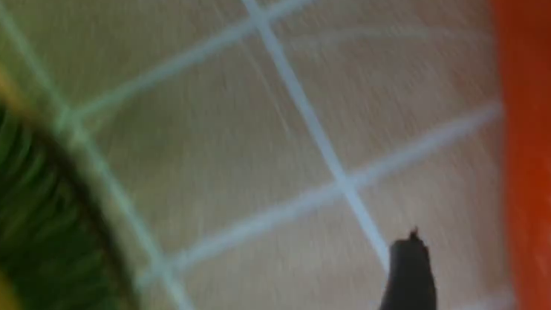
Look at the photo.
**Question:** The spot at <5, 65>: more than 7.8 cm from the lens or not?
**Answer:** yes

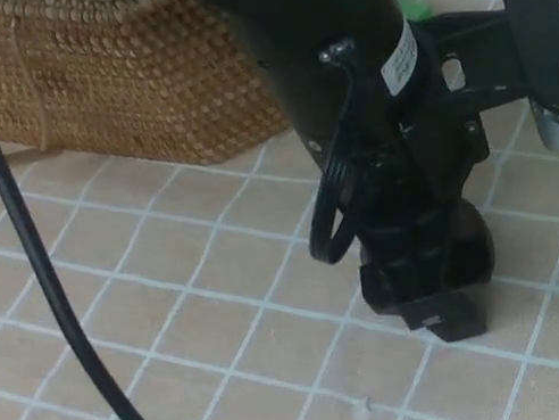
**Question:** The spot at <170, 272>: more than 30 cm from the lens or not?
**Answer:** yes

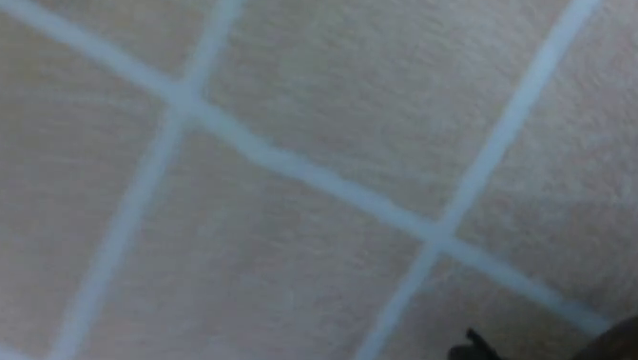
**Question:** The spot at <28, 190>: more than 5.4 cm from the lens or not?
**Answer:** yes

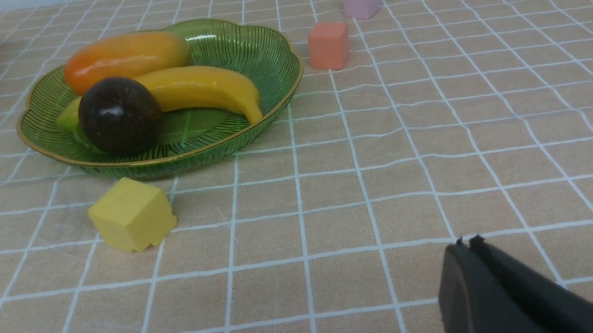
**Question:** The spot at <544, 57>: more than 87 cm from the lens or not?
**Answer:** no

